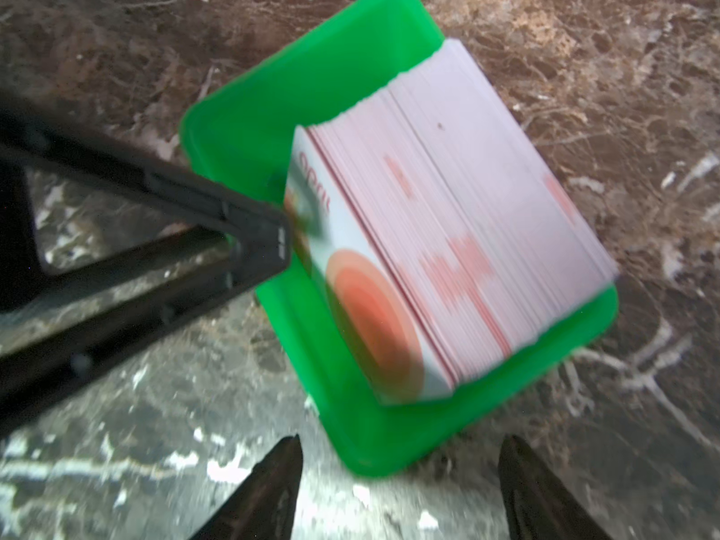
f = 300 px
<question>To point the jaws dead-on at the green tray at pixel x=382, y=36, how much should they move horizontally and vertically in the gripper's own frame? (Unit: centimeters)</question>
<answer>You'd move 0.7 cm left and 11.2 cm up.</answer>
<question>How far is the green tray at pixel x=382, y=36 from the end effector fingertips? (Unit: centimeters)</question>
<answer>The green tray is 13.4 cm away.</answer>
